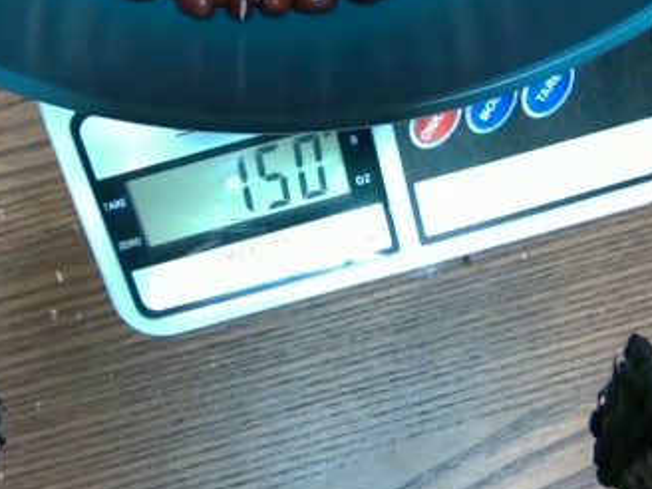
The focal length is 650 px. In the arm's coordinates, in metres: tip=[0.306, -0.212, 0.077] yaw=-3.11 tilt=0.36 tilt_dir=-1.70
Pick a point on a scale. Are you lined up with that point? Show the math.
Scale: pixel (241, 221)
Where the gripper would land: (292, 266)
Error right in the picture: about -0.014 m
Error up in the picture: about 0.012 m
Picture right, in the arm's axes = (cos(yaw), sin(yaw)) = (cos(-3.11), sin(-3.11)) = (-1.000, -0.032)
Picture up, in the arm's axes = (-sin(yaw), cos(yaw)) = (0.032, -1.000)
Move = error right * picture right + error up * picture up = -0.014 * (-1.000, -0.032) + 0.012 * (0.032, -1.000) = (0.014, -0.012) m
Goal = tip + move = (0.306, -0.212) + (0.014, -0.012) = (0.320, -0.224) m
Length of the move = sqrt(0.014^2 + (-0.012)^2) = 0.018 m
Lined up (within 0.02 m)? 0.018 < 0.02, so yes
